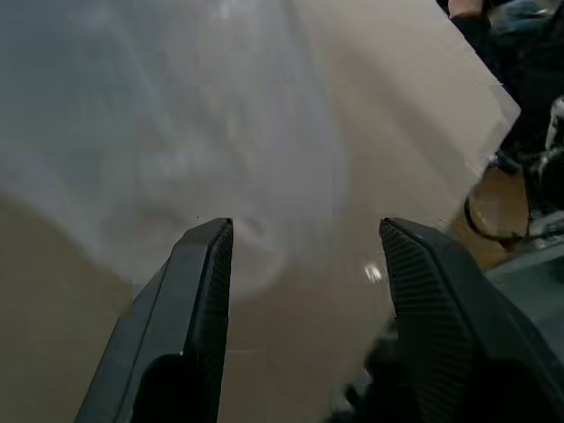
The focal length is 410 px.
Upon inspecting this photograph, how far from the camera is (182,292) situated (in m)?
0.068

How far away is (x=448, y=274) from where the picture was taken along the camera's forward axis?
0.070 m

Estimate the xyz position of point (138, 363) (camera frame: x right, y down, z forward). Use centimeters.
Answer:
(-2.1, 2.2, 5.9)

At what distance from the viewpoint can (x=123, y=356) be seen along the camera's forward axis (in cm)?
6.0

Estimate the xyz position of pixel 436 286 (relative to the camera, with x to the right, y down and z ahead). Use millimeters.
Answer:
(26, 13, 70)

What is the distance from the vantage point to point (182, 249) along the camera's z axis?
7.7cm

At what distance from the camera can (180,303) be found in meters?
0.066

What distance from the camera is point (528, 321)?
6.5 centimetres

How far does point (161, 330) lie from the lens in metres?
0.062

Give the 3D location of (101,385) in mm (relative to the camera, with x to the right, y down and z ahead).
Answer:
(-26, 25, 57)

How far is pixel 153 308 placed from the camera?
0.066 meters

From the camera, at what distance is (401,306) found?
3.45 inches
